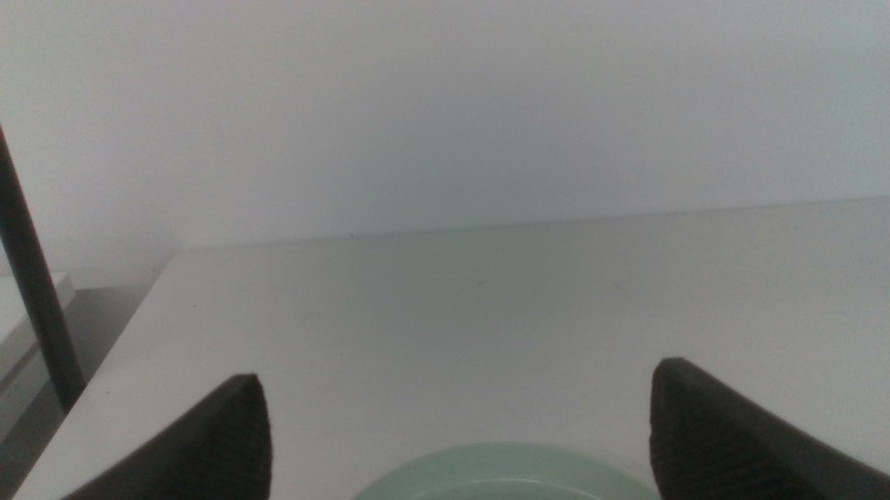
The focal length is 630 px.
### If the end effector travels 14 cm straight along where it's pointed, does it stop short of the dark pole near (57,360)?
Yes.

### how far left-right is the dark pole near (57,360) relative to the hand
25.2 cm to the left.

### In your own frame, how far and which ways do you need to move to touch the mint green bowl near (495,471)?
2.5 cm to the right; 16.7 cm down; 18.2 cm forward.

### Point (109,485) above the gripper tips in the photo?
No.

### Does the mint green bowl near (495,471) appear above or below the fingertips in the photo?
Below.

